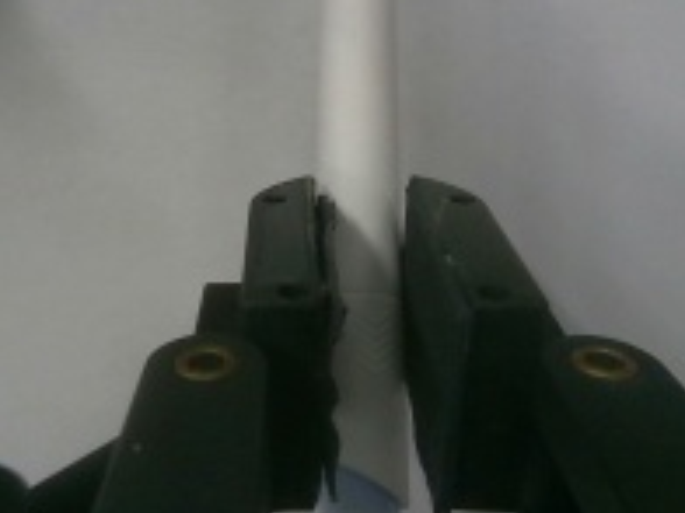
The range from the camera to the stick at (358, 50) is 9.3 centimetres.
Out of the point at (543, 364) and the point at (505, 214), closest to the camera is the point at (543, 364).
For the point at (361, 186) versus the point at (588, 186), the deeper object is the point at (588, 186).
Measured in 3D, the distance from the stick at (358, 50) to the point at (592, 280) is 8.0 centimetres.
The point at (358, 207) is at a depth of 8.7 centimetres.
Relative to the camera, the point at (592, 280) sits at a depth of 15.1 centimetres.
